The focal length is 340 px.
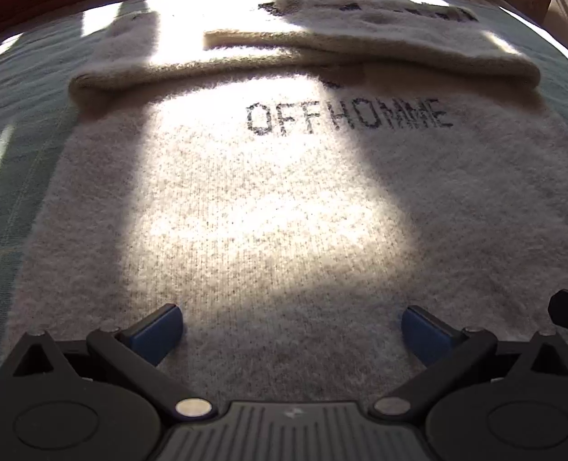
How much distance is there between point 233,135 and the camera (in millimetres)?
212

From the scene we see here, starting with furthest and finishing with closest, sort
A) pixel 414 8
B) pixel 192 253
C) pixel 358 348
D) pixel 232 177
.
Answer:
1. pixel 414 8
2. pixel 232 177
3. pixel 192 253
4. pixel 358 348

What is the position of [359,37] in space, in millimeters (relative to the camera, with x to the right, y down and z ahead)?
(64, -166, 252)

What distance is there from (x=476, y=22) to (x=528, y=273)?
37.1 centimetres

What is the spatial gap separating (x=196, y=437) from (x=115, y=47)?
0.343m

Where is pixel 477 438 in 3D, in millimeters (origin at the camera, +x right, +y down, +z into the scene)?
(34, 37, 44)

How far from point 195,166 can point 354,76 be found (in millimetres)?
154

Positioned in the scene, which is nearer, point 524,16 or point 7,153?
point 7,153

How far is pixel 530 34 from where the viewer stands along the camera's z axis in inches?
18.07

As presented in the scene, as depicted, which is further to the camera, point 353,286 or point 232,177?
point 232,177

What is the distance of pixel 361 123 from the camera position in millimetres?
223

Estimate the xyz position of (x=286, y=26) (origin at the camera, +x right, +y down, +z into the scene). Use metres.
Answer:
(0.002, -0.184, 0.266)

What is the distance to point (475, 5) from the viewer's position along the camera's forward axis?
50.5cm

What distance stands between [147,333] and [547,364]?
127mm

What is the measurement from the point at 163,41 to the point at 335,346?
29.9 centimetres

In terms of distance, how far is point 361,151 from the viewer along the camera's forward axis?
0.208 m

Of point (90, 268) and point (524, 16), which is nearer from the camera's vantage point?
point (90, 268)

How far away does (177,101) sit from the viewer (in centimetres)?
23.2

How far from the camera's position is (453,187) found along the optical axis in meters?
0.193

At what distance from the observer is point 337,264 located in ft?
0.539

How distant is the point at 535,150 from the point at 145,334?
11.63 inches

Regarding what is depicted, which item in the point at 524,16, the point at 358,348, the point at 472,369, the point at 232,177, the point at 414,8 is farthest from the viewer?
the point at 524,16

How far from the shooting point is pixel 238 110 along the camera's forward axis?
8.89 inches
